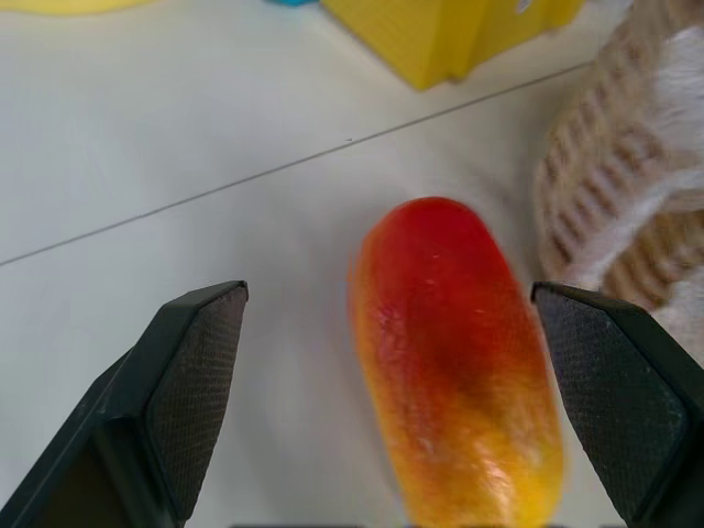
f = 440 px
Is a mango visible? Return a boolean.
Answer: true
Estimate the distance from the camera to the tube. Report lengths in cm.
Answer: not visible
